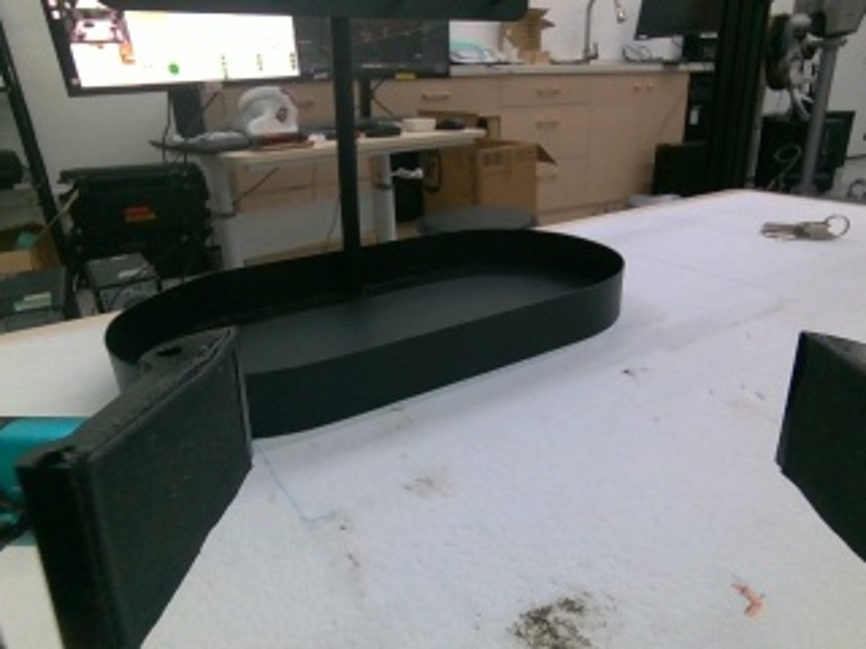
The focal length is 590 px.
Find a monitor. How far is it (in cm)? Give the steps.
Position in the image: (125, 50)
Opposite edges: (55, 47), (293, 47)
Size in the image = 293 - 55 = 238 px
Physical size ≈ 57.8 cm
Depth = focal length × physical size / size in the image = 590 × 57.8 / 238 = 143.3 cm
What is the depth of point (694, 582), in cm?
16.9
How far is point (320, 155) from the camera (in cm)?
142.0
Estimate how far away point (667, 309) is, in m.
0.366
